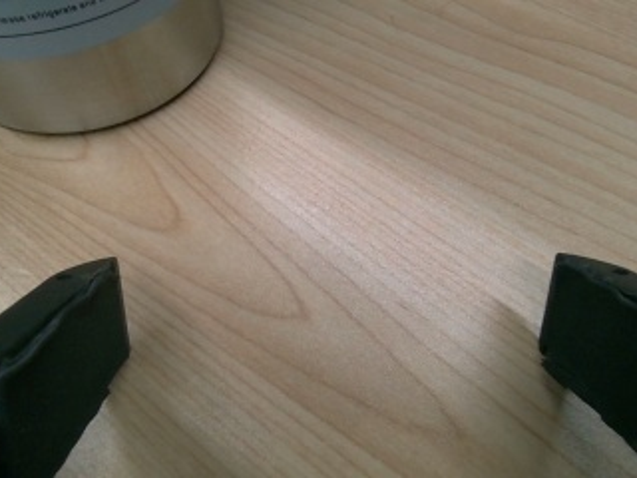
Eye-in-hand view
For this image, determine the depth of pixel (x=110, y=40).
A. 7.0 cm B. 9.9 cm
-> B
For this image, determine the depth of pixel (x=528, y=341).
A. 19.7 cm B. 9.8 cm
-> B
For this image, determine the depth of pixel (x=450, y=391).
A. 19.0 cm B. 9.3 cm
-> B
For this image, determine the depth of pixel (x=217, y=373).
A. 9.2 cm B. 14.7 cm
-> A
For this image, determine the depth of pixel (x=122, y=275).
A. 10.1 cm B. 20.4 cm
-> A
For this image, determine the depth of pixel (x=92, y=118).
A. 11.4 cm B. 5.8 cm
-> A
